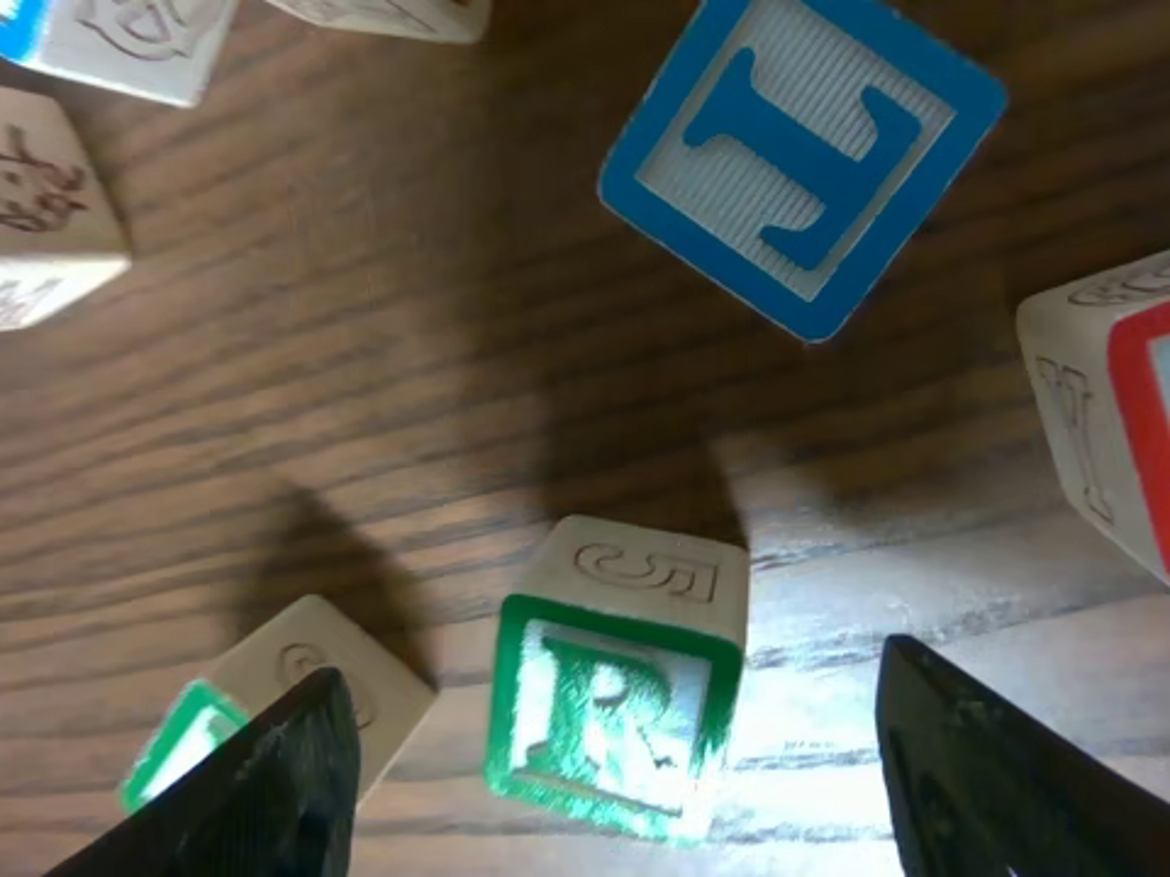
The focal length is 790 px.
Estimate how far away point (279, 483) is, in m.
0.14
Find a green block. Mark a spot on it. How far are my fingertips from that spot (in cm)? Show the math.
Where the fingertips would meet: at (590, 725), depth ≈ 9.5 cm
Green block: at (613, 685), depth ≈ 9.6 cm
Forward = object depth − fingertip depth = 9.6 − 9.5 = 0.1 cm
Right of the fingertips ≈ 0.3 cm
Down from the fingertips ≈ -0.5 cm
Distance = √(forward² + right² + down²) = √(0.1² + 0.3² + (-0.5)²) = 0.6 cm
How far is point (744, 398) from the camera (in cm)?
11.5
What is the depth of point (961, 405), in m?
0.11
